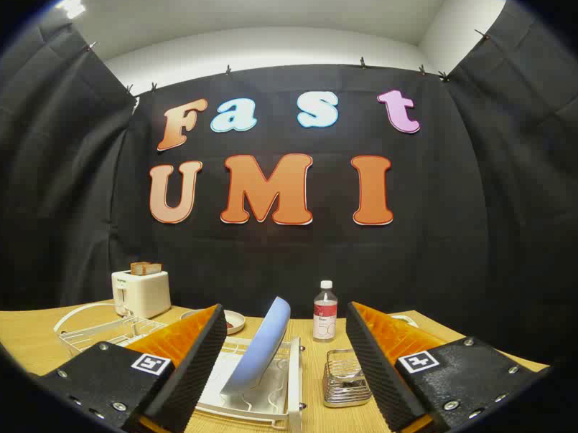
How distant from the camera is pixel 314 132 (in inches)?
35.26

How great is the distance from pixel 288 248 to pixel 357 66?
3.581 feet

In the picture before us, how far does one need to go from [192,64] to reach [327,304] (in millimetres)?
1629

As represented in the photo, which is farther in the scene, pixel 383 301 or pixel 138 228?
pixel 138 228

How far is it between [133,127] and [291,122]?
2.888 feet

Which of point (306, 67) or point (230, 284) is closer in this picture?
point (230, 284)

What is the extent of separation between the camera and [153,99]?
104.7cm

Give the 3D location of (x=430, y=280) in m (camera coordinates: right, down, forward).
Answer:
(0.528, 0.279, 0.737)

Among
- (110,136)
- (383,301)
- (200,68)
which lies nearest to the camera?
(383,301)

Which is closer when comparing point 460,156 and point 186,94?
point 460,156

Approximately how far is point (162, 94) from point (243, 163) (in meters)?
0.805

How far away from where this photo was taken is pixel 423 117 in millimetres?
853

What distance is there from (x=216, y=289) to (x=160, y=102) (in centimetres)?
117.1

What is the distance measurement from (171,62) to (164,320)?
1.712 meters

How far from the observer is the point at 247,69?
101.1 cm

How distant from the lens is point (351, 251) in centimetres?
79.9

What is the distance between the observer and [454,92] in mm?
812

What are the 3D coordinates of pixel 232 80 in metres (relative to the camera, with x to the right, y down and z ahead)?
(-0.289, -0.808, 1.004)

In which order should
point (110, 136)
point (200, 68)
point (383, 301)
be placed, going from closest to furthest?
point (383, 301) < point (110, 136) < point (200, 68)

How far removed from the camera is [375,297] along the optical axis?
0.761 m

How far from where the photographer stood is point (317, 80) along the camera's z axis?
3.116 feet

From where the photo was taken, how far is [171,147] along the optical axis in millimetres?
971

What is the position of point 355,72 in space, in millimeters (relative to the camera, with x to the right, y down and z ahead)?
(338, -834, 939)
